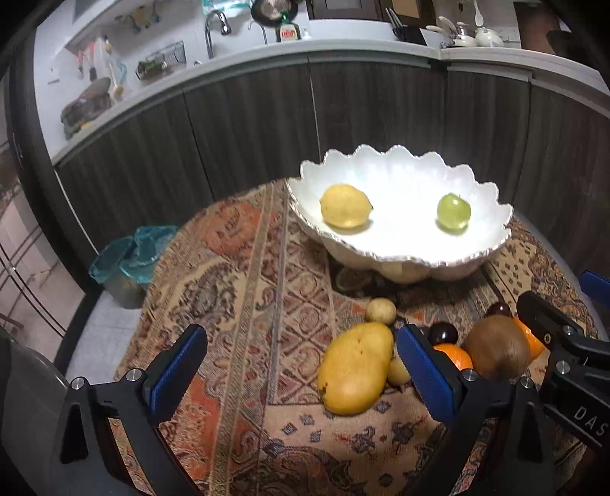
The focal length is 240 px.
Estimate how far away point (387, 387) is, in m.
0.15
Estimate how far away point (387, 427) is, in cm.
12.8
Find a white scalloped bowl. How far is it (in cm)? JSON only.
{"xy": [401, 243], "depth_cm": 26.5}
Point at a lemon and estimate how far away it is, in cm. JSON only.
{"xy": [346, 207], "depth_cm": 26.2}
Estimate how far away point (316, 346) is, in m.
0.19
